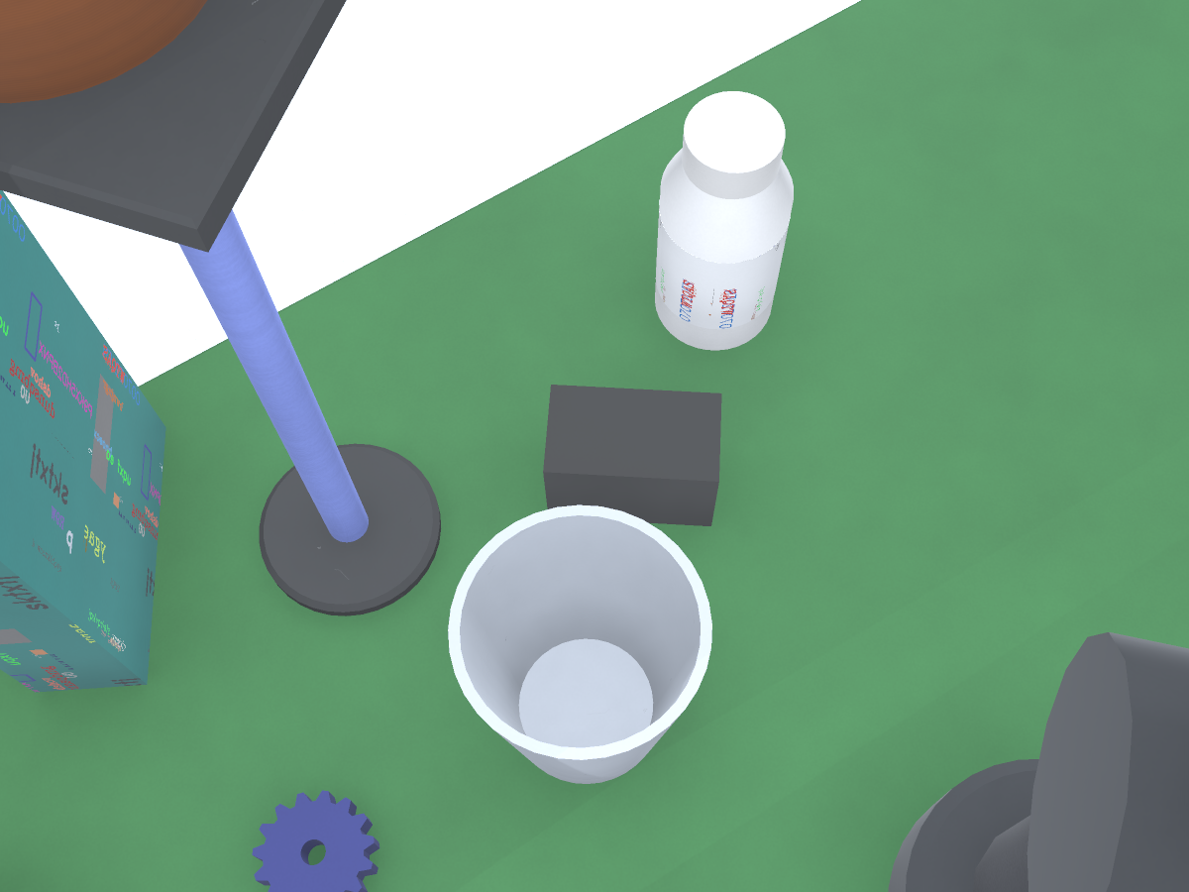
Input: Work out how far the gear at 310,834 is from the camera's viewpoint.
Output: I'd estimate 40.1cm.
Input: Estimate how far from the lens the block at 634,452 is.
Output: Around 42.2cm.
Input: What's the depth to point 697,97?
Output: Looks like 52.7cm.
Input: Report the point-to-point distance between point 370,494 and the gear at 310,834.
Output: My estimate is 11.0cm.
Input: Tell me the distance between the block at 634,452 and point 776,209.
Output: About 8.6cm, straight-line.
